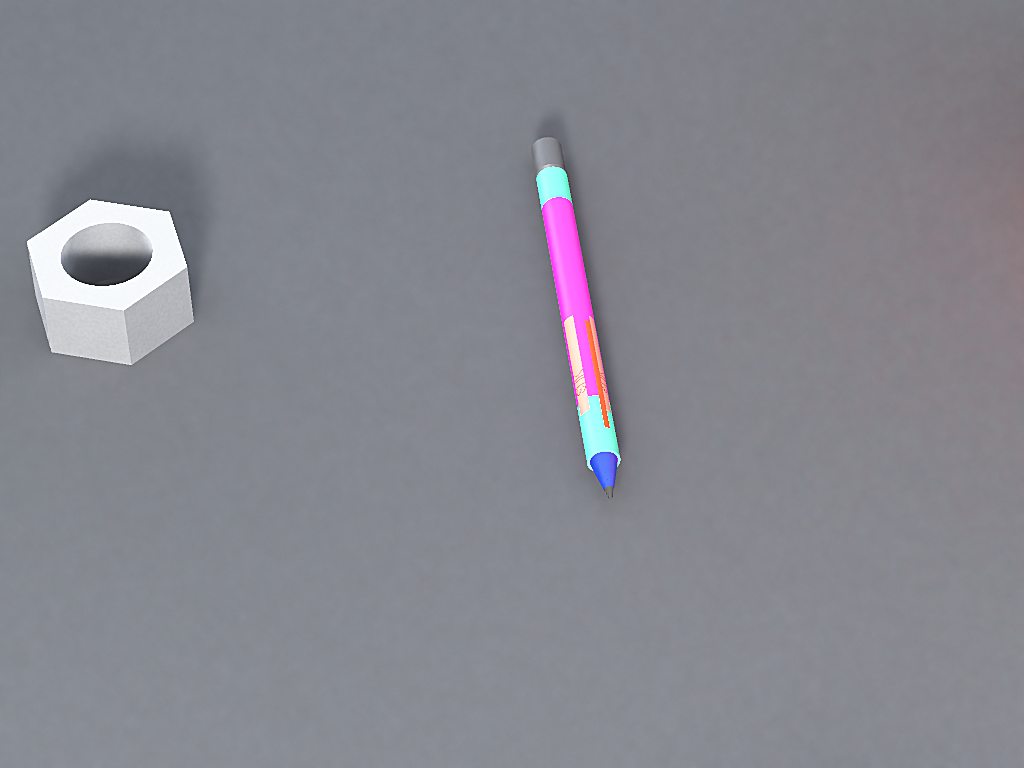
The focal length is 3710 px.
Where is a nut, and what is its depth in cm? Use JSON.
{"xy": [105, 255], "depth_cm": 82.5}
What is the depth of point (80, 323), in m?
0.805
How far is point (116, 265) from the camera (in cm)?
82.8
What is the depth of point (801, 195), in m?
0.844
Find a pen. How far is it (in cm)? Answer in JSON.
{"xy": [576, 313], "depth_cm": 80.9}
